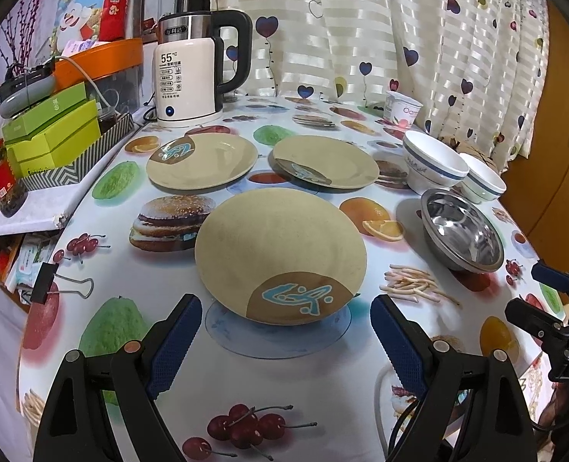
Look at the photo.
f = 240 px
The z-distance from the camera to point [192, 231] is 217 mm.
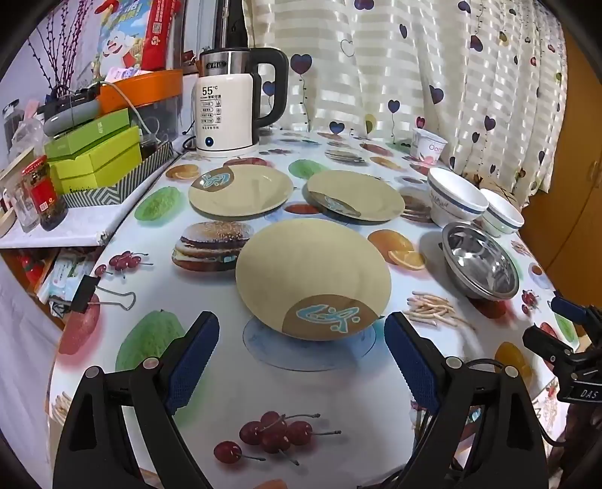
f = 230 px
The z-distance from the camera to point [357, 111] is 575 mm.
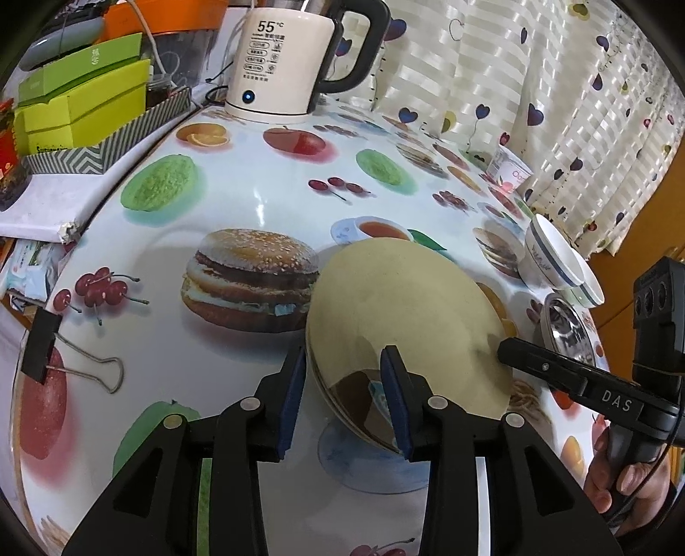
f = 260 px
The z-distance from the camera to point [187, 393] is 114 mm.
